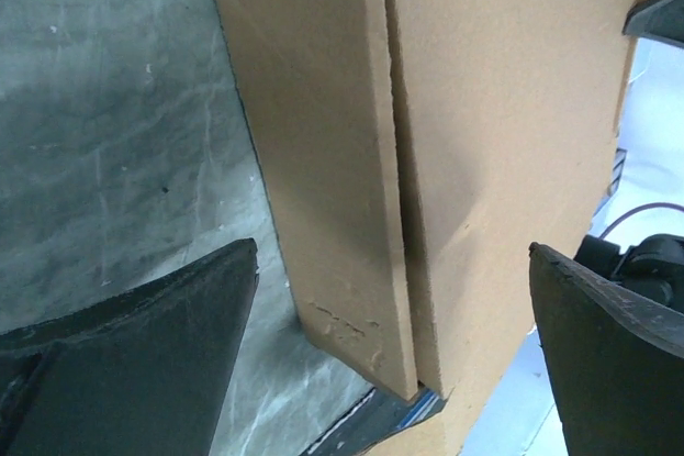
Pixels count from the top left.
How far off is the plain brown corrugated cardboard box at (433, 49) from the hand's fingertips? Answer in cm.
6.2 centimeters, roughly.
